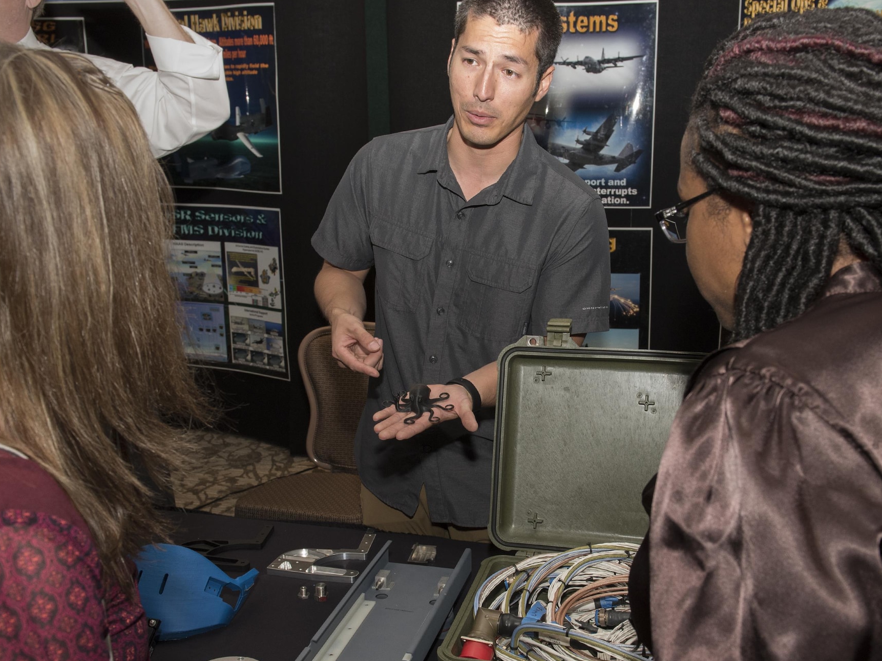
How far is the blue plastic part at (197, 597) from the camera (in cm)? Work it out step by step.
Edges: (138, 571), (258, 571)
Actual span ≈ 23.4 cm
Span in the image = 258 − 138 = 120 px
Focal length ≈ 800 px
Distance = focal length × actual span ÷ span in the image = 800 × 23.4 ÷ 120 = 156.0 cm
